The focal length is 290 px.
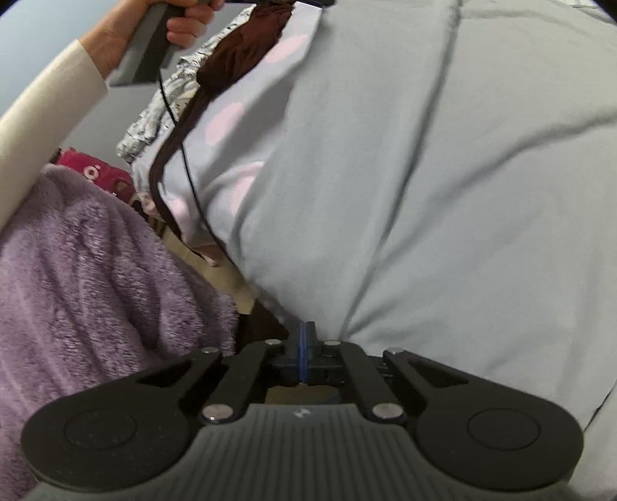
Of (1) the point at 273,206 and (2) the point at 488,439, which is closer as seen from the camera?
(2) the point at 488,439

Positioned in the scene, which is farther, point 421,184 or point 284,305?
point 284,305

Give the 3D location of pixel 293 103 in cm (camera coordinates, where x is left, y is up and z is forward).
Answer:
(1.3, 16.3, 27.3)

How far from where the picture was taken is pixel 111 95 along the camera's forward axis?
1.095 meters

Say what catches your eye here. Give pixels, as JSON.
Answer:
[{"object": "fleece", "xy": [96, 278]}]

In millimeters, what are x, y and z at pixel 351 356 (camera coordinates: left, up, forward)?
(-15, -32, 90)

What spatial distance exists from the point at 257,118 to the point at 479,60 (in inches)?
9.61

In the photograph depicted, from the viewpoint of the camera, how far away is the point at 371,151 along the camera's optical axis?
0.190 metres

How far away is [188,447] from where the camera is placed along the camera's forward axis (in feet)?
0.146

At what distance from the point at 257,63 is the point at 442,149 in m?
0.351

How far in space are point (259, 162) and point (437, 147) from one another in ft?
0.538

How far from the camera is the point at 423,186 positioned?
162 mm

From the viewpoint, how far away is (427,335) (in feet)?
0.459

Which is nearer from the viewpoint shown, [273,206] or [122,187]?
[273,206]

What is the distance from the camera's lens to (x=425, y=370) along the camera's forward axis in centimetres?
7.8

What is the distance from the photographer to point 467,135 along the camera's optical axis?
0.154 metres

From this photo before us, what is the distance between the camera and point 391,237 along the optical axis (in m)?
0.166

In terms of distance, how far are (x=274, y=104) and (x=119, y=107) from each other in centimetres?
144.1
